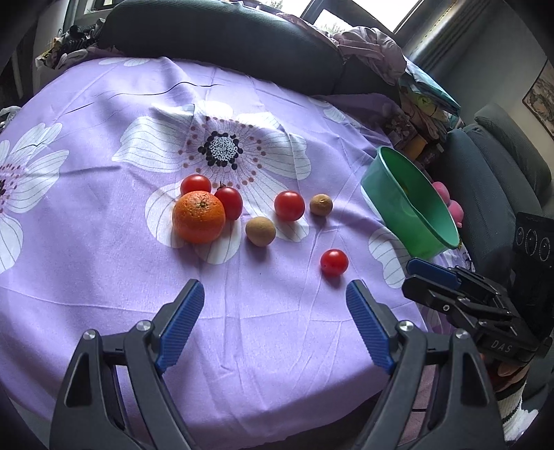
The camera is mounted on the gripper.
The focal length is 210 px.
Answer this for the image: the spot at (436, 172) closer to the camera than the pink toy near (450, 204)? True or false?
False.
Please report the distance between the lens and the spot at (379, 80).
55.6 centimeters.
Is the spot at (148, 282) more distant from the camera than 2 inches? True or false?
True.
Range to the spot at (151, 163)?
16.5 centimeters.
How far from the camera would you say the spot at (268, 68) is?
46.6 centimeters.
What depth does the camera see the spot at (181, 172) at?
19.4 centimeters.
